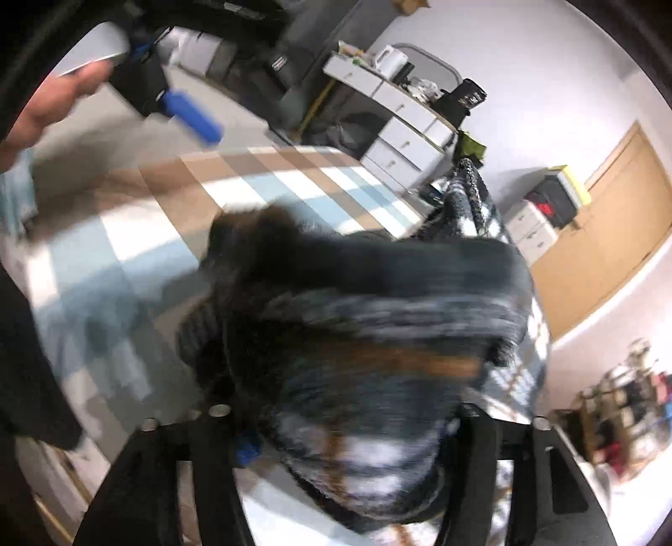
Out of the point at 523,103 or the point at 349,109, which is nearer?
the point at 523,103

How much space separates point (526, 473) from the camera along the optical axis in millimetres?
48

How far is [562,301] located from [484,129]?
133.7 centimetres

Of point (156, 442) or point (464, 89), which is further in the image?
point (464, 89)

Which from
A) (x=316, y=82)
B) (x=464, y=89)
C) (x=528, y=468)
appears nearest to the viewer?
(x=528, y=468)

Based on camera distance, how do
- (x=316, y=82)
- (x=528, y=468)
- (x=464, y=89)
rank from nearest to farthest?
(x=528, y=468), (x=464, y=89), (x=316, y=82)

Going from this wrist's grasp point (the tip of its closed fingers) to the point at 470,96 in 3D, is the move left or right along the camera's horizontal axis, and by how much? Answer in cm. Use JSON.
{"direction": "right", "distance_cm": 64.8}

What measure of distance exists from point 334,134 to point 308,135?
213 mm

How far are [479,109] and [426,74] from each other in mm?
415

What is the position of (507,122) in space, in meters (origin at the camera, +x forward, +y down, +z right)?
(1.148, -1.045, 1.030)

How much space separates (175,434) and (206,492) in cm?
3.0

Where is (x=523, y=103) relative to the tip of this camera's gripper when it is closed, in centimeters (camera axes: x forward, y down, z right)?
(89.4, -119.9, 112.6)

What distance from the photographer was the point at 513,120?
1.118 meters

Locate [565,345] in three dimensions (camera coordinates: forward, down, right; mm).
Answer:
(1468, 447, 1743)

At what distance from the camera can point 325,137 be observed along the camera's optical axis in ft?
4.713

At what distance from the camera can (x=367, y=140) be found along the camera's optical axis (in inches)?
55.53

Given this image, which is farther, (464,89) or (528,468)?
(464,89)

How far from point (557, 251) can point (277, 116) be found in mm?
2096

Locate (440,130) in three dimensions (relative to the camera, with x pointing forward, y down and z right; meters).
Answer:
(1.110, -0.821, 0.499)

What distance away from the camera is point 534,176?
122.1 cm

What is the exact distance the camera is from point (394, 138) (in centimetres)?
121.8

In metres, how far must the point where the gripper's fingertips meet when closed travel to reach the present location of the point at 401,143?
1.390

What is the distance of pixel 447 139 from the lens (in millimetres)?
1135

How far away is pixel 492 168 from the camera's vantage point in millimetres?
1347

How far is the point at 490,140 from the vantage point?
126.4 centimetres

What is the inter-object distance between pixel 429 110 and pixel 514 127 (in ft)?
2.113

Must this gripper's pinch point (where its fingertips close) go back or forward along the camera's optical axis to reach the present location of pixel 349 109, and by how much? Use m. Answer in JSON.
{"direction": "forward", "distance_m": 1.393}
